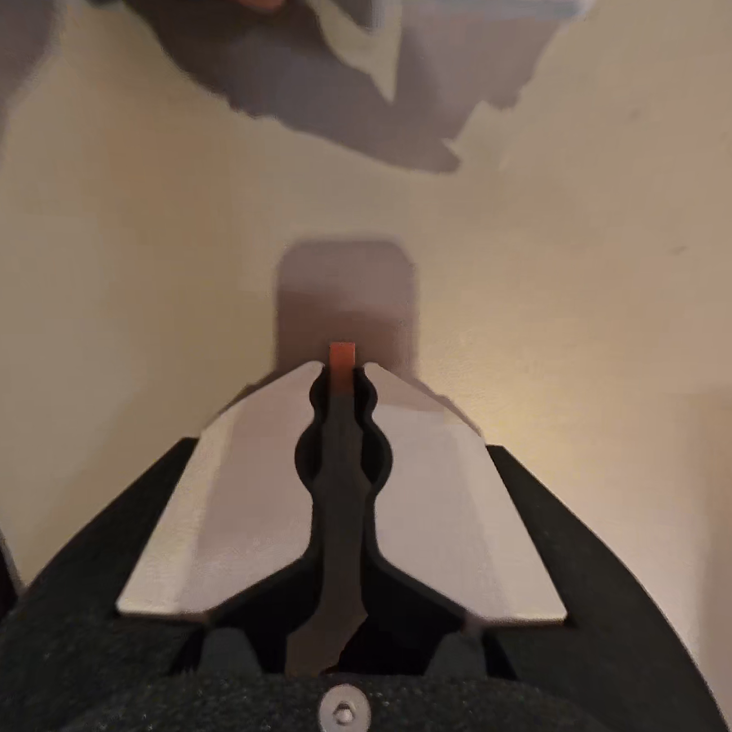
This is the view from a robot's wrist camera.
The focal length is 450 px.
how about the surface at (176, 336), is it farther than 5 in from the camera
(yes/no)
yes
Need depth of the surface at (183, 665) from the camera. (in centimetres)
5.6 cm
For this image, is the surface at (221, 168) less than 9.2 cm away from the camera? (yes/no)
no
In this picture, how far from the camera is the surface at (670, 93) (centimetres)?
15.0 cm
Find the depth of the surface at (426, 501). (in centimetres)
8.1 cm
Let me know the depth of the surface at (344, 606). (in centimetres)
15.6 cm
